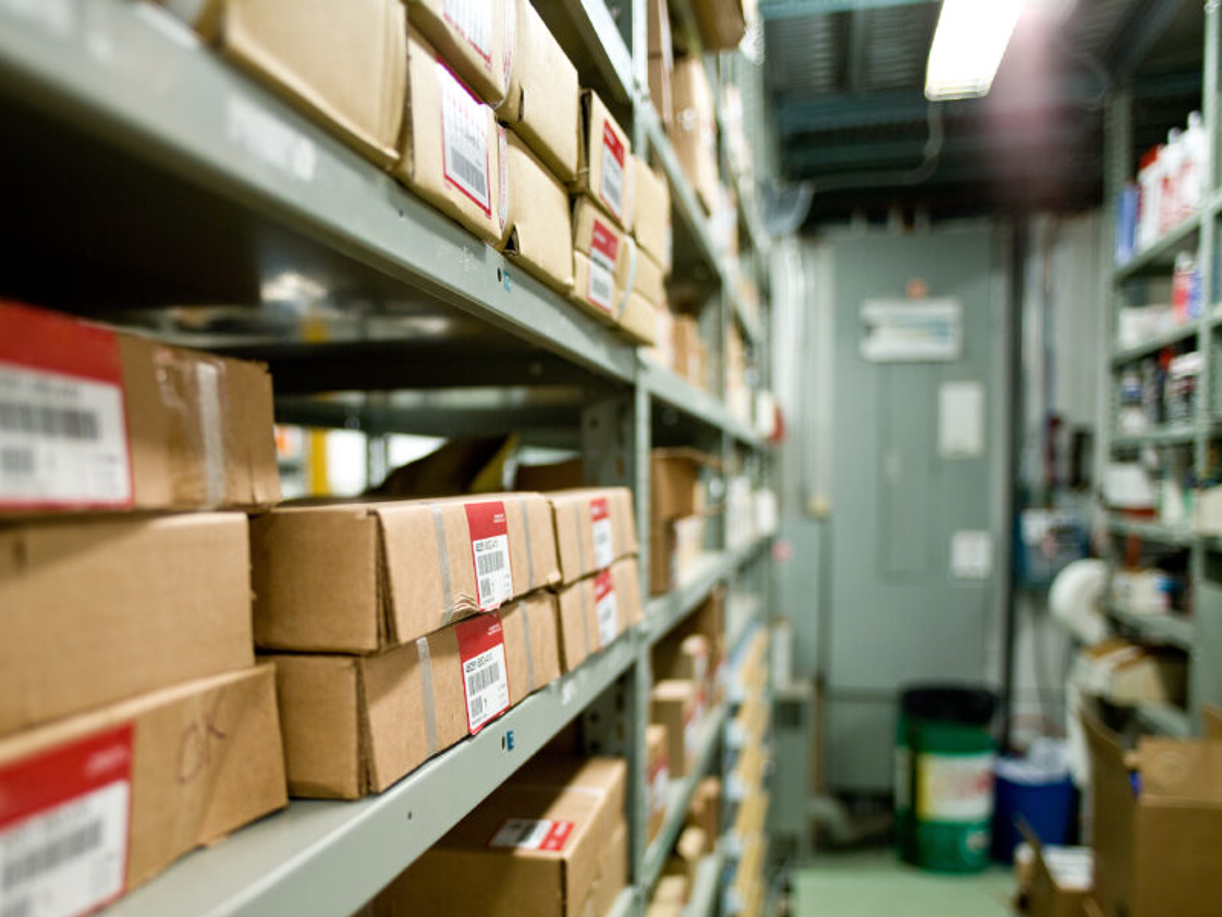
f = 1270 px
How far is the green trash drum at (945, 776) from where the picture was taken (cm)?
460.5
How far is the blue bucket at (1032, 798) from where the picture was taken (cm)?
454.2
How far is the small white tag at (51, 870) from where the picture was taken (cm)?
55.1
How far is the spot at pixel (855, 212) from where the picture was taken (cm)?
558.4
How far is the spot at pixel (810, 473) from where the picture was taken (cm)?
556.0
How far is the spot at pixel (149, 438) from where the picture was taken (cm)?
62.7
